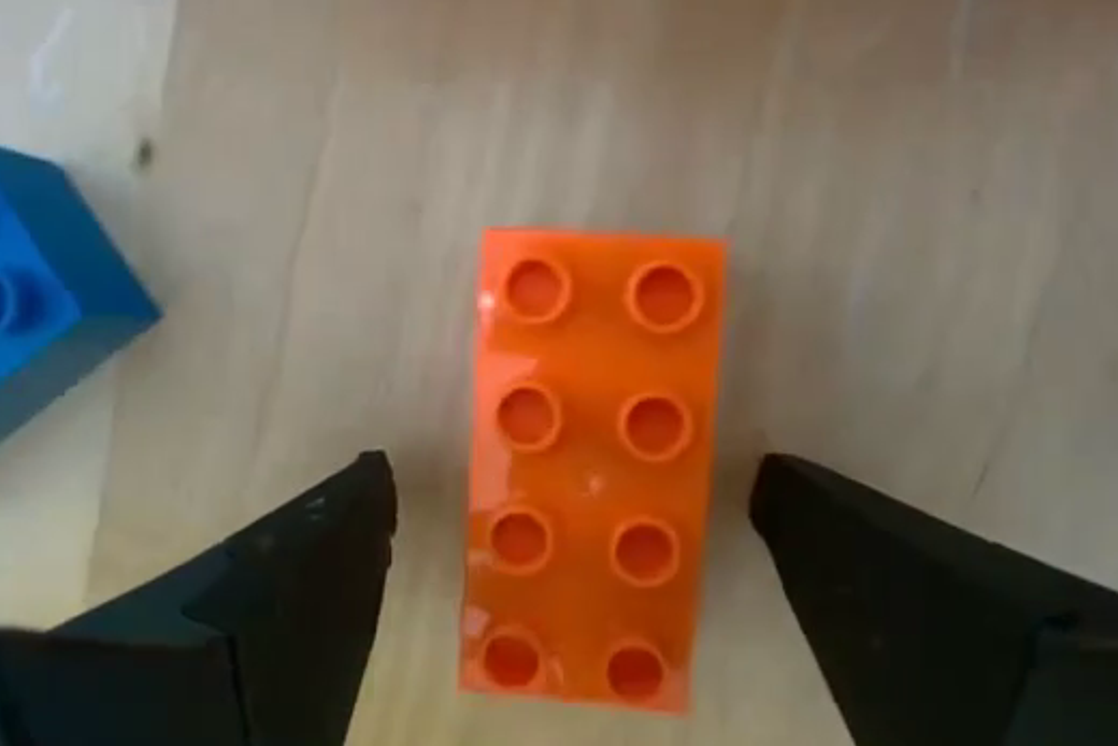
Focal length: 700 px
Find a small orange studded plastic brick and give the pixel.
x=592, y=458
